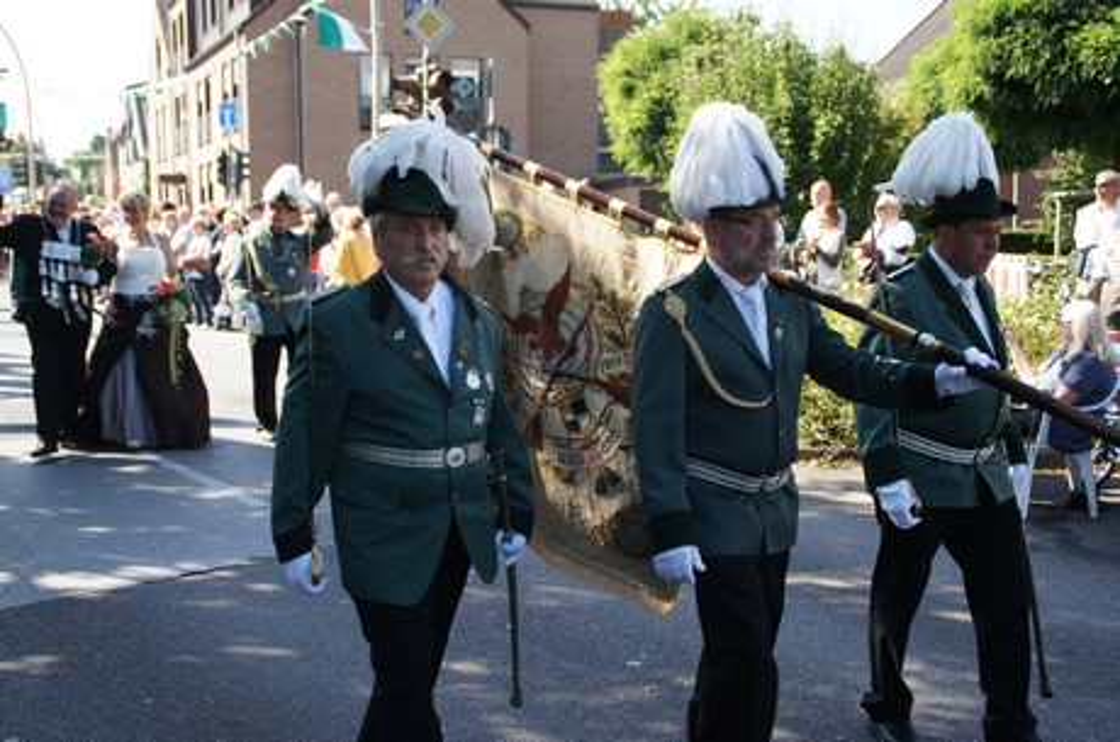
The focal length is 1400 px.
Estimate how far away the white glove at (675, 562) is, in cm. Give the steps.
Endpoints: (653, 564), (704, 564)
True size ≈ 12.4 cm
Apparent size = 704 - 653 = 51 px
Distance = focal length * true size / apparent size = 1400 * 12.4 / 51 = 340.4 cm
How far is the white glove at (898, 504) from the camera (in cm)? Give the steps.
Endpoints: (888, 483), (911, 528)
True size ≈ 15.4 cm
Apparent size = sqrt((911 - 888)^2 + (528 - 483)^2) = 51 px
Distance = focal length * true size / apparent size = 1400 * 15.4 / 51 = 422.7 cm
